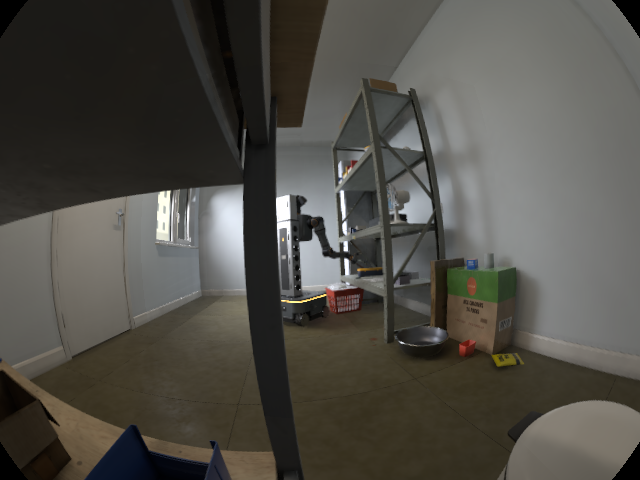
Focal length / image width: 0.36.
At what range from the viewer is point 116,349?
1.002 meters

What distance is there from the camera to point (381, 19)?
1279 millimetres

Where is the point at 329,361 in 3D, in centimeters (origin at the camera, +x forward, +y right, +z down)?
(117.4, 5.4, 69.3)

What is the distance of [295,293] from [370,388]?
119.1 centimetres

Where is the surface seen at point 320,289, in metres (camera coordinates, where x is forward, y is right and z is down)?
(3.795, 0.008, 0.837)

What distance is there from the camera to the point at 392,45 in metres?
1.596

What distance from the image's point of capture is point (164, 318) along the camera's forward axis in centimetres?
193.3

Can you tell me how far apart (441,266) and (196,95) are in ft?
5.055

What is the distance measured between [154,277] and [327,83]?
2964 millimetres

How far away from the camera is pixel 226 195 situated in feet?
12.009

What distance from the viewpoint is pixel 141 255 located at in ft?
5.882

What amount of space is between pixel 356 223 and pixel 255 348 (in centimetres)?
245.4

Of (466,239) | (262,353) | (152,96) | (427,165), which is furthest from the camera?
(427,165)

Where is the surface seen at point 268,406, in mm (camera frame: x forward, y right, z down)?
(263, -74, 241)

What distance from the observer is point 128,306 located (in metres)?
1.464

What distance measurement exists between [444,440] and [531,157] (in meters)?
1.331

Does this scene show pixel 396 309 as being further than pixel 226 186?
No

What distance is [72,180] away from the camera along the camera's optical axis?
0.539ft

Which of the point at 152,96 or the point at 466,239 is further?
the point at 466,239

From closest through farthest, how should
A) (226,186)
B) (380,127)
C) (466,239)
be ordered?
(466,239), (380,127), (226,186)

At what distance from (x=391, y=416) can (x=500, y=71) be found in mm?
1864

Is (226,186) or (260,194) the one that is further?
(226,186)

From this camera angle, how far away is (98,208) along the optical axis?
1148mm
